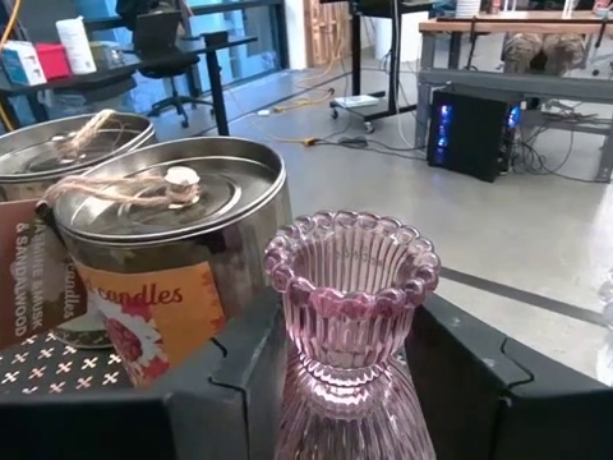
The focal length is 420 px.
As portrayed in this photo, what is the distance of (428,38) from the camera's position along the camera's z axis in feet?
8.343

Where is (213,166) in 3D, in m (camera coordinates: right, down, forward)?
(-0.034, -0.023, 0.152)

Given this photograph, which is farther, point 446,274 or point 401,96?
point 401,96

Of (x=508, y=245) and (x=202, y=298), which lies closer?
(x=202, y=298)

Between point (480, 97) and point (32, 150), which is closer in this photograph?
point (32, 150)

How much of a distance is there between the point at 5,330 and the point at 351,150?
9.547 feet

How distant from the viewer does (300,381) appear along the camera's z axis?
0.342 feet

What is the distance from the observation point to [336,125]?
10.981 ft

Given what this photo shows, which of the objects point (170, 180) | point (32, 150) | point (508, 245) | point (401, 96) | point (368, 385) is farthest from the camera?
point (401, 96)

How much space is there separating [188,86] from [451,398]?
3.905m

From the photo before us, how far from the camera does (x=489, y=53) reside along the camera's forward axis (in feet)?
9.578

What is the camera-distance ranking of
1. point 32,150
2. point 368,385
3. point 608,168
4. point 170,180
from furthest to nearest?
point 608,168 > point 32,150 > point 170,180 > point 368,385

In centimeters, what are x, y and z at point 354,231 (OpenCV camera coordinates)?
(1.2, 0.0, 10.5)

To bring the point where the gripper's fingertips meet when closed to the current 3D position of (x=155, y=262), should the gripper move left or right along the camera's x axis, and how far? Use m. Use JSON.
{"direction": "left", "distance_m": 0.053}

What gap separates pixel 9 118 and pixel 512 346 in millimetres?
2250

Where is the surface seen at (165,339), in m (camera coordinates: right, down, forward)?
(-0.043, 0.034, 0.128)

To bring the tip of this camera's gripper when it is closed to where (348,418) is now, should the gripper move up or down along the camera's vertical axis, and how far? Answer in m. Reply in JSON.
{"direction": "down", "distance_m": 0.031}

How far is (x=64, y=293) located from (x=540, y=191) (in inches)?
100.18

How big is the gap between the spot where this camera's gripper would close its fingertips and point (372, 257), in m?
0.013

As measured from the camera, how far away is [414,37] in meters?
3.154

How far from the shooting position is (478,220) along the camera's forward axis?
2.060 meters

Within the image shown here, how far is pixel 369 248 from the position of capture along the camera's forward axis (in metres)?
0.106

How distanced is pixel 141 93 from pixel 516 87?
9.224ft

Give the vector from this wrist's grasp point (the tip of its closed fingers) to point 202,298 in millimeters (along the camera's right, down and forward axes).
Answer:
(-42, 1, 11)

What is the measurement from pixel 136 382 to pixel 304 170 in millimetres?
2598

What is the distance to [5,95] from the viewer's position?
1702 mm

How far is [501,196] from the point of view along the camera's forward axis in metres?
2.245
